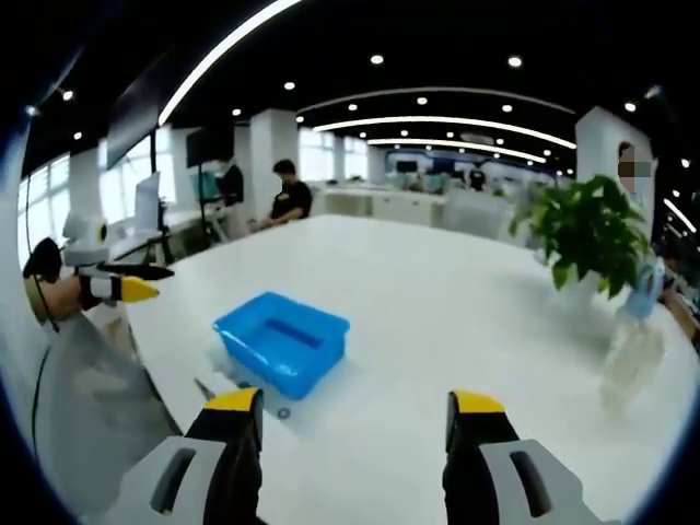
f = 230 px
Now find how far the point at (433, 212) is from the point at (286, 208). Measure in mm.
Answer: 1711 millimeters.
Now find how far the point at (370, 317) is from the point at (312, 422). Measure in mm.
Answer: 224 millimeters.
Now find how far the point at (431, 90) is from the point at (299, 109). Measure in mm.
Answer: 2327 millimeters.
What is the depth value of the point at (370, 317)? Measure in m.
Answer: 0.409 meters.
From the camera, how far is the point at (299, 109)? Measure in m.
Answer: 3.307 meters.
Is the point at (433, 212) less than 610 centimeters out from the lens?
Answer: Yes.
